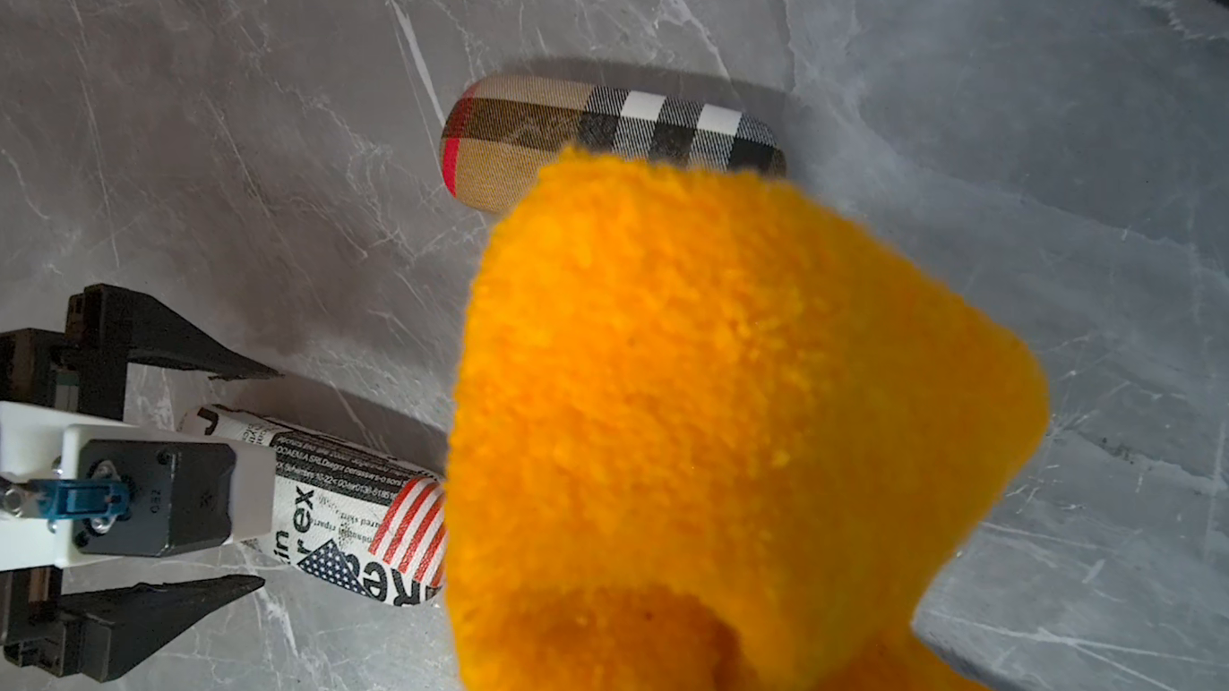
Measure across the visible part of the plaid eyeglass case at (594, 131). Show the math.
True size ~ 13.8 cm
Opposite edges: (441, 152), (740, 112)
Size in the image = sqrt((740 - 441)**2 + (152 - 112)**2) = 302 px
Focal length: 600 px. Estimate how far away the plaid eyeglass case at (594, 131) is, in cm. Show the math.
Depth = focal length * true size / size in the image = 600 * 13.8 / 302 = 27.4 cm
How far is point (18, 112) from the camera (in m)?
0.392
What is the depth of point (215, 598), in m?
0.253
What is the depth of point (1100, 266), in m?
0.247
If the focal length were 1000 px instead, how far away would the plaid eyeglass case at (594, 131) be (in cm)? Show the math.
Depth = focal length * true size / size in the image = 1000 * 13.8 / 302 = 45.7 cm
